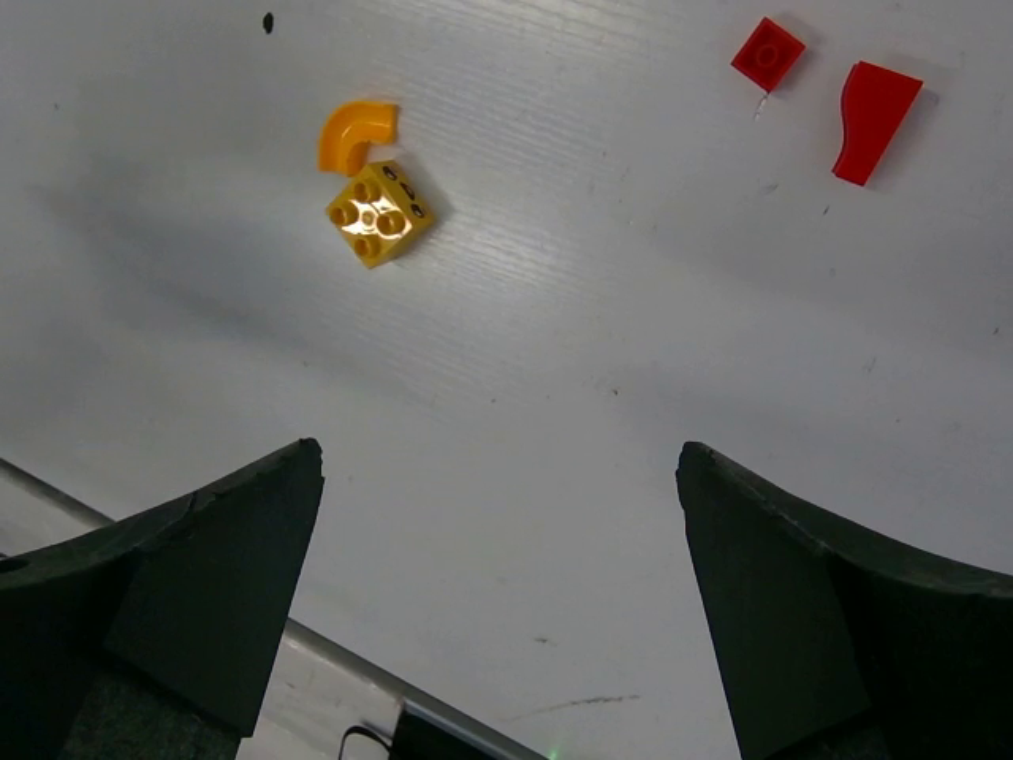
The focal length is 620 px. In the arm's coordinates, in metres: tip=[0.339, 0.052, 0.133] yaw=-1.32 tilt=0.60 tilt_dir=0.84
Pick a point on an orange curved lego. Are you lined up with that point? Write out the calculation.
Orange curved lego: at (364, 122)
Going straight down, the gripper lands at: (614, 315)
Error right in the image ≈ -0.107 m
Error up in the image ≈ 0.073 m
Image right, in the arm's axes = (cos(yaw), sin(yaw)) = (cos(-1.32), sin(-1.32)) = (0.248, -0.969)
Image up, in the arm's axes = (-sin(yaw), cos(yaw)) = (0.969, 0.248)
Move = error right × image right + error up × image up = -0.107 × (0.248, -0.969) + 0.073 × (0.969, 0.248) = (0.044, 0.122) m
New position = tip + move = (0.339, 0.052) + (0.044, 0.122) = (0.383, 0.174) m
Distance to move = √(0.044² + 0.122²) = 0.130 m
Lined up (within 0.02 m)? 0.130 ≥ 0.02, so no
